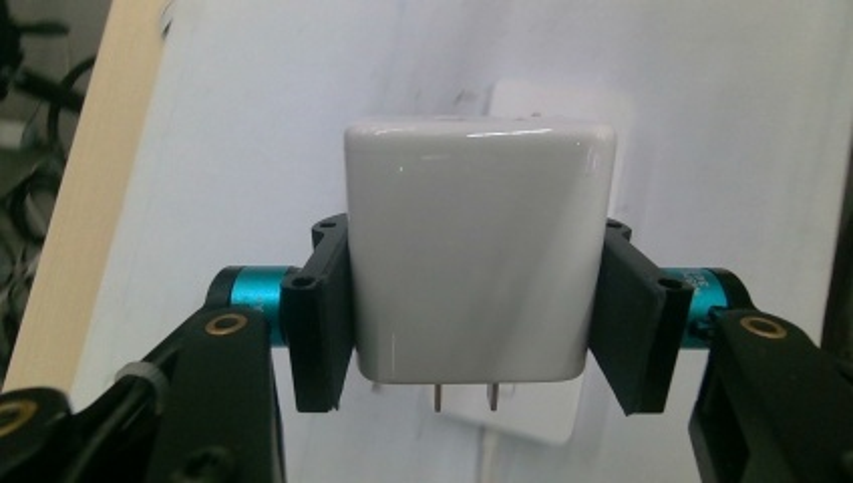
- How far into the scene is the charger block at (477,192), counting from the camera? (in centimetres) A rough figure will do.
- Around 8 cm.
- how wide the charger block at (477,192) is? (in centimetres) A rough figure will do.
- Around 5 cm.
